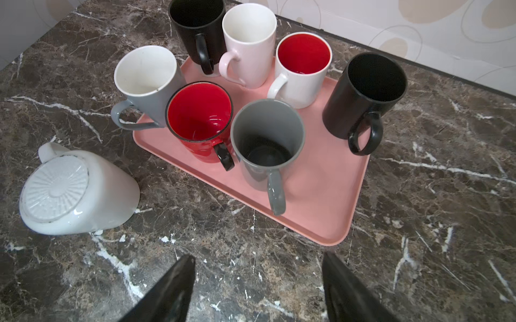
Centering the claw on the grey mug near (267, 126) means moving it 12 mm to the right and 17 mm up.
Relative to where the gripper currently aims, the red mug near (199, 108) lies 90 mm to the left and 31 mm up.
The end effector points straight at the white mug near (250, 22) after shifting 14 mm to the left and 142 mm up.
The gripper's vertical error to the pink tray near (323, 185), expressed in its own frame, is 74 mm down.
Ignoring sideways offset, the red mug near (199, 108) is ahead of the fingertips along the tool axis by 217 mm.
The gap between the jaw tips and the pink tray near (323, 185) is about 219 mm.
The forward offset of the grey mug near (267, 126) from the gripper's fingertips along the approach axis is 174 mm.
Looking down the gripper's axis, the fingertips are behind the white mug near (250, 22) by 287 mm.
